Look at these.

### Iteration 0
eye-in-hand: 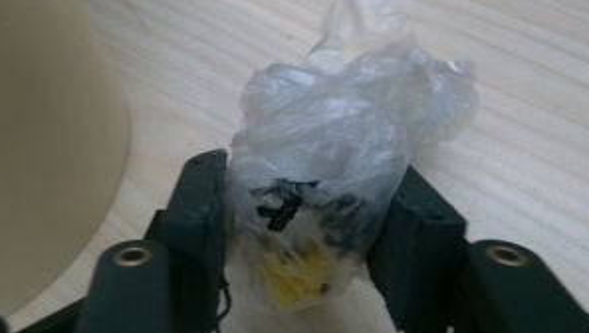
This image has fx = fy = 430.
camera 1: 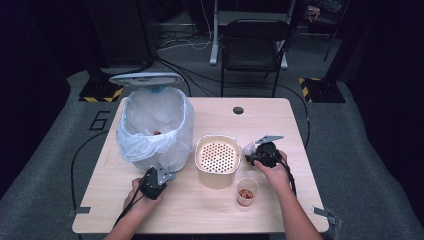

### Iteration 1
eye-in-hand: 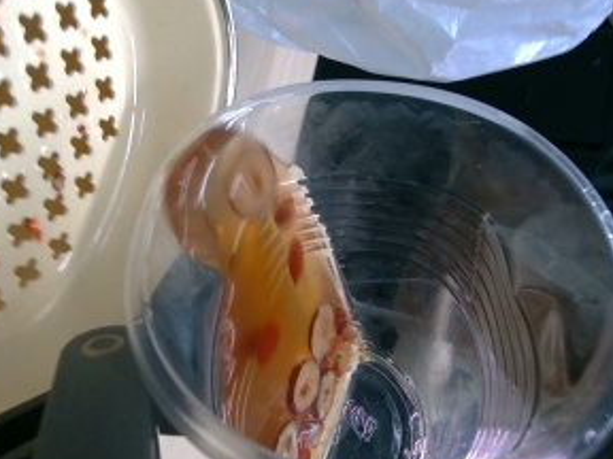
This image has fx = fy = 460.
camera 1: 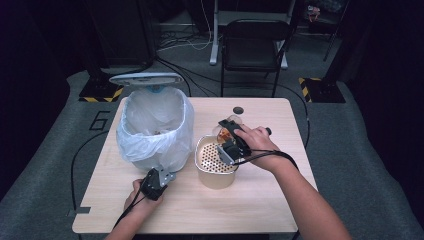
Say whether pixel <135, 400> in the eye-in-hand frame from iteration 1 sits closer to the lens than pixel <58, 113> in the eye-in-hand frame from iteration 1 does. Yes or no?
yes
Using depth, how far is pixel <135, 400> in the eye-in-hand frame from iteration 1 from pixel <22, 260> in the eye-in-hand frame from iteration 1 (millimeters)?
Looks like 79 millimetres.
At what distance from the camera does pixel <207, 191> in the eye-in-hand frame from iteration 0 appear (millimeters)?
Maybe 82 millimetres.
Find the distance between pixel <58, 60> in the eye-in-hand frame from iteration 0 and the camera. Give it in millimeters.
Pixel <58, 60> in the eye-in-hand frame from iteration 0 sits about 100 millimetres away.
